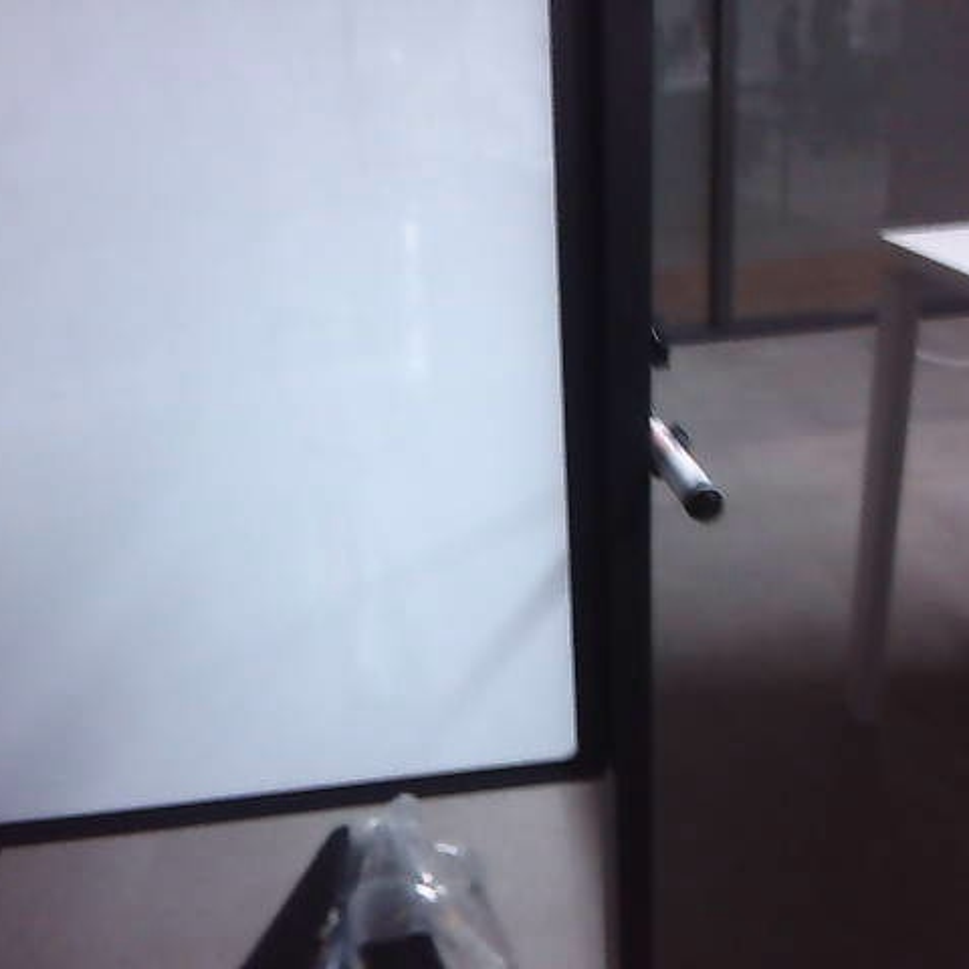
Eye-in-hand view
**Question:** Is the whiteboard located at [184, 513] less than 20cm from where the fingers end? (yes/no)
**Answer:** No.

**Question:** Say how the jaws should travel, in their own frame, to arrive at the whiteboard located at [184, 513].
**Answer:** 11.9cm left; 15.1cm down; 28.7cm forward.

